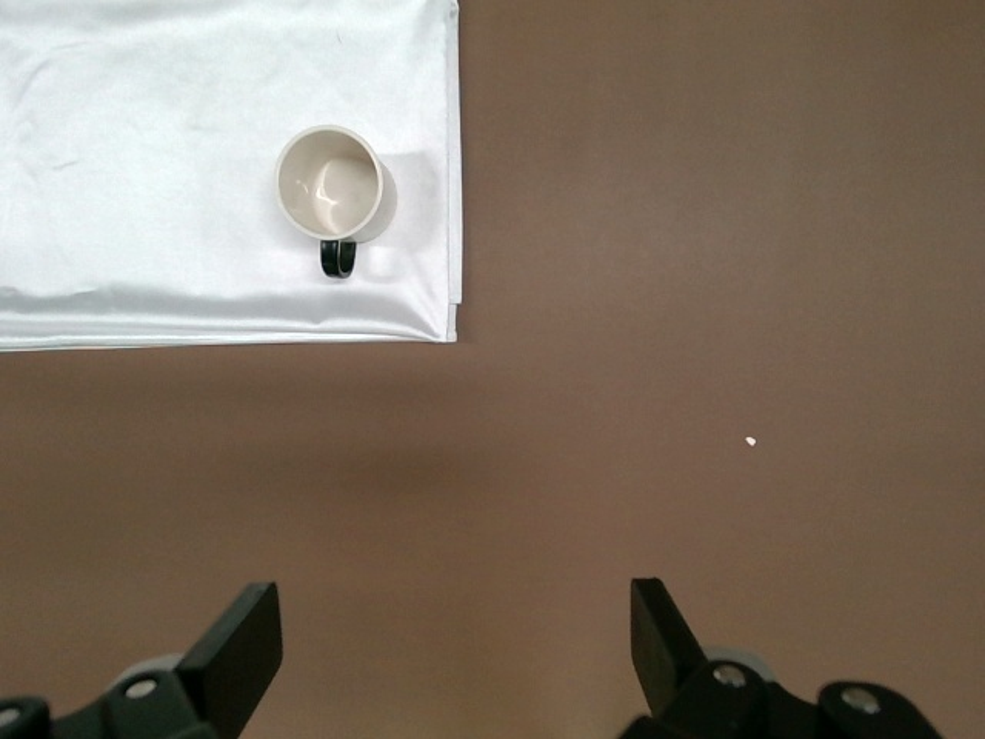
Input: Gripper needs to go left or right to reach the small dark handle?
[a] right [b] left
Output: b
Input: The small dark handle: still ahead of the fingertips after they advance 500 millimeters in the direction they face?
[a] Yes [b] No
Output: b
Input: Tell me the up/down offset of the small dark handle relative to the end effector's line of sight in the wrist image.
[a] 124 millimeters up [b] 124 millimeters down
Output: a
